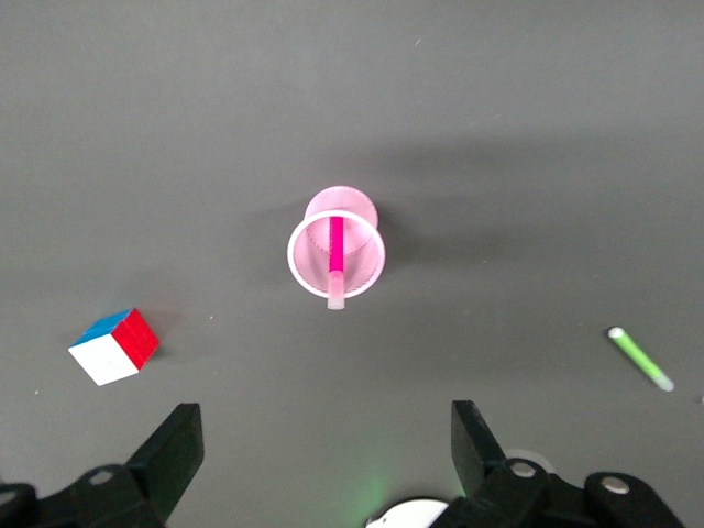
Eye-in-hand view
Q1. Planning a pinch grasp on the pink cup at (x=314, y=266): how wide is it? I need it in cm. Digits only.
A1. 9

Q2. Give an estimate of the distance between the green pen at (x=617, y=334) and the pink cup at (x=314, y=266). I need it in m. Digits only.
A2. 0.40

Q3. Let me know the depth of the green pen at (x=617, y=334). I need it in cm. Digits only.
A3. 54

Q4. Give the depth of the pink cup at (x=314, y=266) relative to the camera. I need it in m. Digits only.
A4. 0.44

